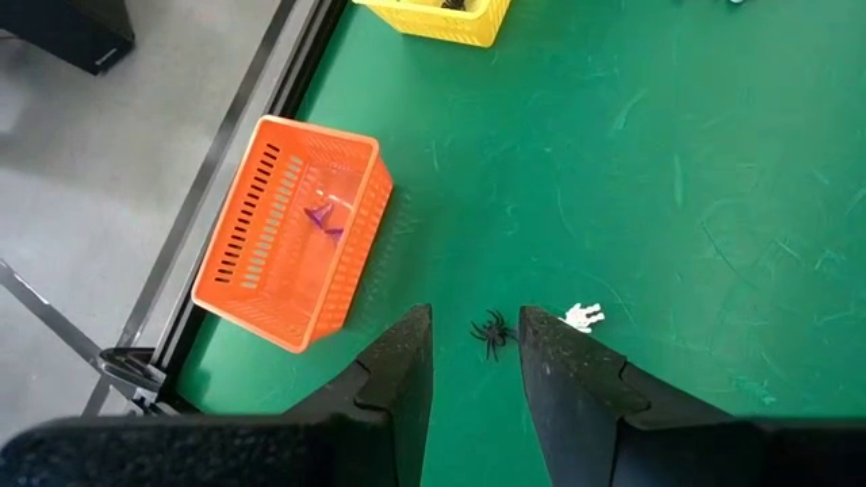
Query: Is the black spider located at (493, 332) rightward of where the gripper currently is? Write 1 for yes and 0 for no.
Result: 1
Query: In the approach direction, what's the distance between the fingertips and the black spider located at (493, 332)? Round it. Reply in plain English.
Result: Ignoring sideways offset, the black spider located at (493, 332) is ahead of the fingertips along the gripper's pointing direction by 0.17m.
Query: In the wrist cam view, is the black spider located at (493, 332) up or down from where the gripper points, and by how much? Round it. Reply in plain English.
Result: Looking through the wrist camera, the vertical separation between the gripper's forward line and the black spider located at (493, 332) is 0.10m down.
